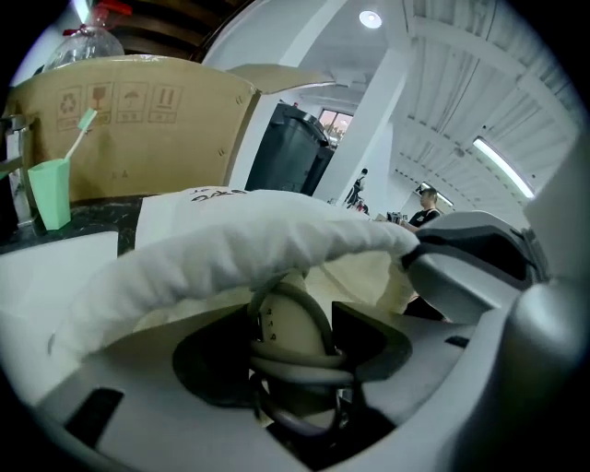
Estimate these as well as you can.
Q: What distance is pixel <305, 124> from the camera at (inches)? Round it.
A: Pixel <305, 124> is at a depth of 28 inches.
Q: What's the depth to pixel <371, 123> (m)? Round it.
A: The camera sees pixel <371, 123> at a depth of 0.87 metres.
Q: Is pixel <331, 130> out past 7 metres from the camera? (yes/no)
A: no
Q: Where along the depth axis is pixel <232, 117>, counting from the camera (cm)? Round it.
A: Pixel <232, 117> is at a depth of 23 centimetres.
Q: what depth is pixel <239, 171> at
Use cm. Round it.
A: Pixel <239, 171> appears at a camera distance of 58 centimetres.
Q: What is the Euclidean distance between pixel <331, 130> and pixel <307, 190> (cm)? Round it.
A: Between pixel <331, 130> and pixel <307, 190>, the distance is 508 centimetres.
